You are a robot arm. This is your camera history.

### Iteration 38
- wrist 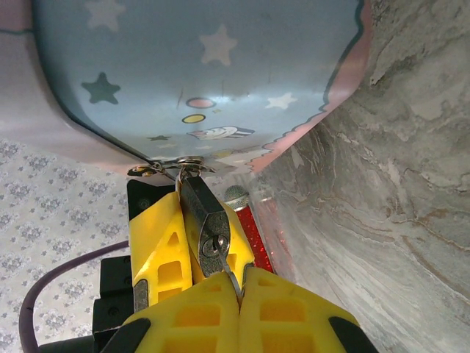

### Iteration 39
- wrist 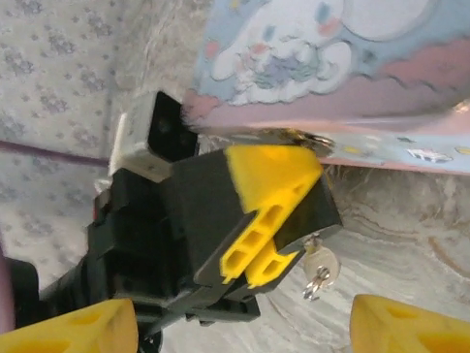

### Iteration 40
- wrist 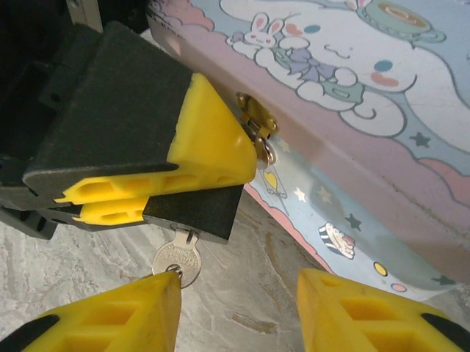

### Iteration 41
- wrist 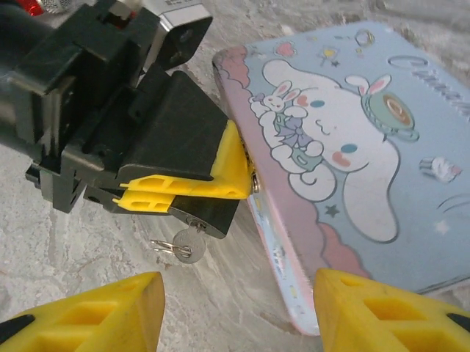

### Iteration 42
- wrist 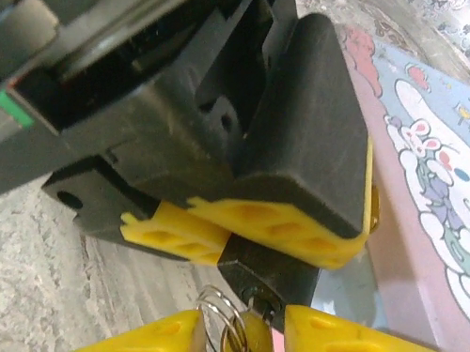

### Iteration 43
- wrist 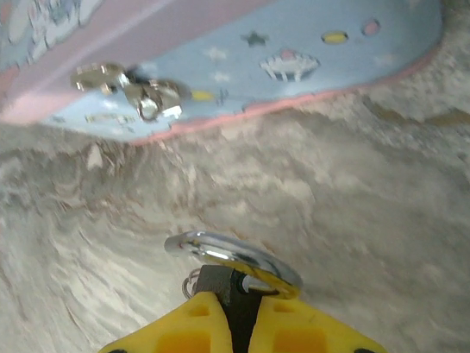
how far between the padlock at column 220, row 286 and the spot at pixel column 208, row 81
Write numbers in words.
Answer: Seven centimetres
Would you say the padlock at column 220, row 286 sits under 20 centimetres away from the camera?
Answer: Yes
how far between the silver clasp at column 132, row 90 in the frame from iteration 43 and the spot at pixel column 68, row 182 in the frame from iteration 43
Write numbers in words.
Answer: Eighteen centimetres
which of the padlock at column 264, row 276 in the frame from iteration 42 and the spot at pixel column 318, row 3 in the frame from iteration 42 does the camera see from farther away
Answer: The spot at pixel column 318, row 3 in the frame from iteration 42
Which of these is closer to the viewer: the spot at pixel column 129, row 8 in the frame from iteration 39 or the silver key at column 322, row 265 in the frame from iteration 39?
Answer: The silver key at column 322, row 265 in the frame from iteration 39
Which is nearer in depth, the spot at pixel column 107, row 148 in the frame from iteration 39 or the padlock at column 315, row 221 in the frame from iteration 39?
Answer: The padlock at column 315, row 221 in the frame from iteration 39
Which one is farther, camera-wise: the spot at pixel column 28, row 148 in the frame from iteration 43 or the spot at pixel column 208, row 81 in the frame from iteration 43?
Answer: The spot at pixel column 28, row 148 in the frame from iteration 43
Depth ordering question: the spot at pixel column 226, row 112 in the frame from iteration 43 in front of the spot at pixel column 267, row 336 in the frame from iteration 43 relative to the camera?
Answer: No
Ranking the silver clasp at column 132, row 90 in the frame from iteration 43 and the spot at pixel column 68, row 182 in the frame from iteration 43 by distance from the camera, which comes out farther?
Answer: The spot at pixel column 68, row 182 in the frame from iteration 43
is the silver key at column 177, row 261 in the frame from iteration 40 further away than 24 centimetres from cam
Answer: No
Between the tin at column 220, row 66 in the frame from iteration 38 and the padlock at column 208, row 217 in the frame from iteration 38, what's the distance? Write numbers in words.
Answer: Six centimetres
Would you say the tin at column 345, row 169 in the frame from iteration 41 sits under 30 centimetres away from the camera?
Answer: Yes
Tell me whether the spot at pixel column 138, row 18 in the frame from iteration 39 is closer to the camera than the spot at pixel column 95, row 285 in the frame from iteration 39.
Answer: No
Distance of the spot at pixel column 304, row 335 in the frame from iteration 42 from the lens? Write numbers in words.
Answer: Seven centimetres
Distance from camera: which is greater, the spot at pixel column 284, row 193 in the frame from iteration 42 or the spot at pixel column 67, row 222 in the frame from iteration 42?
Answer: The spot at pixel column 67, row 222 in the frame from iteration 42
